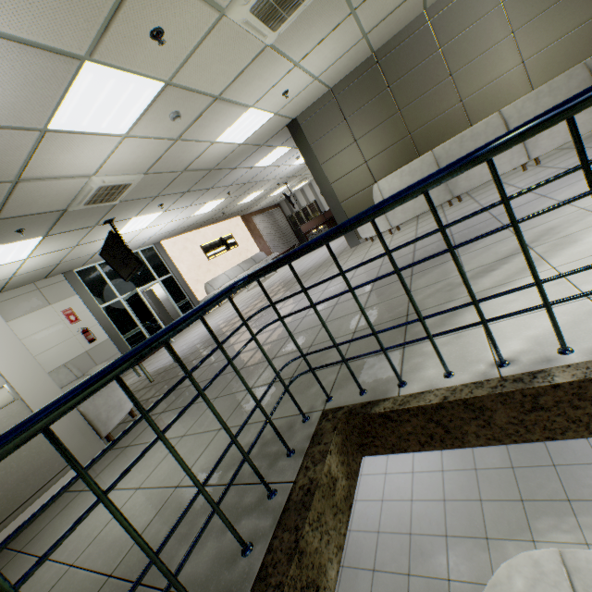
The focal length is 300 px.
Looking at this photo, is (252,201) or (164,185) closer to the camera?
(164,185)

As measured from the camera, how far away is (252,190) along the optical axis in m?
11.6

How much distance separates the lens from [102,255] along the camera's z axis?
692cm

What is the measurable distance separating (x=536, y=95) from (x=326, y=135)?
3.83m

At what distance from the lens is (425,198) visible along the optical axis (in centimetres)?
129

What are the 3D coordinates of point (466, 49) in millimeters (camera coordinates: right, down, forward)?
(3077, -4444, 5336)

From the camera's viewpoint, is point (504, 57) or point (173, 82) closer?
point (173, 82)

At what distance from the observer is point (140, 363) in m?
5.43

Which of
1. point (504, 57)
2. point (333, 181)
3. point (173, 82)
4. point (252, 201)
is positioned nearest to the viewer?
point (173, 82)

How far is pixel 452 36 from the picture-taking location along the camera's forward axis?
17.5ft

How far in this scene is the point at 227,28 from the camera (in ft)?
10.5

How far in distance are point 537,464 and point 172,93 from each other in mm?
7081

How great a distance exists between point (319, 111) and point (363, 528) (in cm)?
807

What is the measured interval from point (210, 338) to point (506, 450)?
5.72 m

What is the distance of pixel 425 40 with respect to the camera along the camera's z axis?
5.49m

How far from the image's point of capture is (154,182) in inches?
234

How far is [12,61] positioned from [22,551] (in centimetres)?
382

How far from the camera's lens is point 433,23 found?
17.6ft

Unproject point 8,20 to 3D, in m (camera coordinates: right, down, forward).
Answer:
(-2.00, -1.91, 2.06)

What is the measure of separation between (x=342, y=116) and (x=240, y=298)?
6.66 meters

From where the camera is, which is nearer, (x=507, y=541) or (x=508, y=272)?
(x=508, y=272)

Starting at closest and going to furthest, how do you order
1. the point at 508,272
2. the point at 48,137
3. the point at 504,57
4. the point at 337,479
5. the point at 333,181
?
the point at 337,479 → the point at 508,272 → the point at 48,137 → the point at 504,57 → the point at 333,181

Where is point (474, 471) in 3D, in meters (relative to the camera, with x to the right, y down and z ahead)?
(2.79, 2.74, 4.63)
